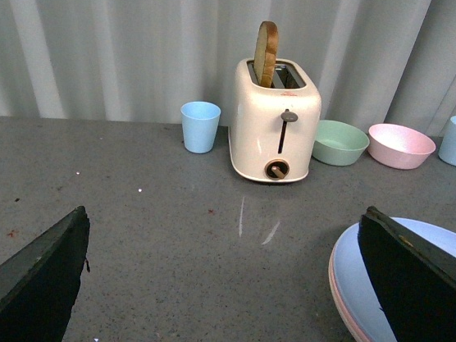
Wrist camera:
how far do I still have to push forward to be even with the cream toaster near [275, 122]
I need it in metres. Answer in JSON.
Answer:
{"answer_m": 0.379}
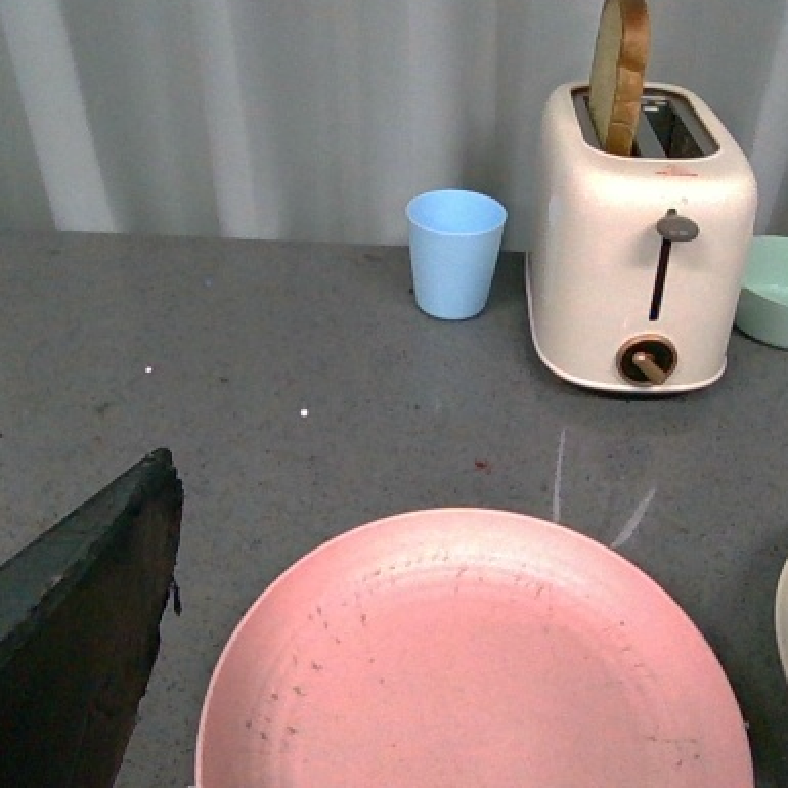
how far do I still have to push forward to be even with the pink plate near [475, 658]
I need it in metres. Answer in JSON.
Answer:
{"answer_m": 0.182}
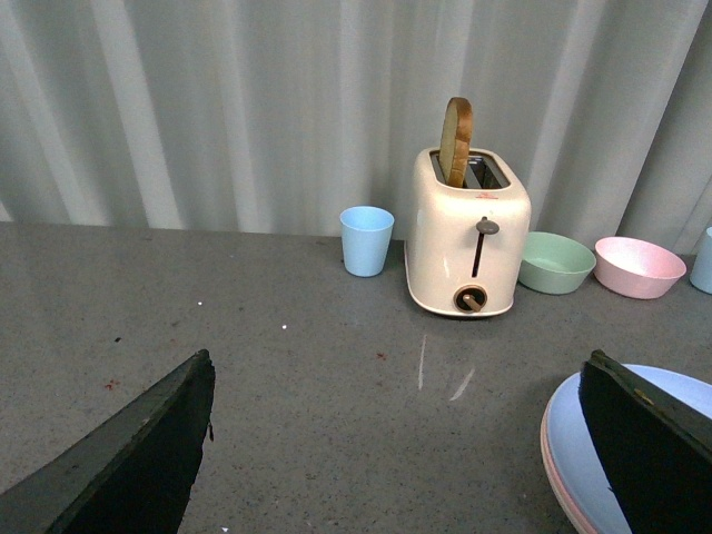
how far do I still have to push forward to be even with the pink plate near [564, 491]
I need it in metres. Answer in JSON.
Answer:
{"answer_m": 0.134}
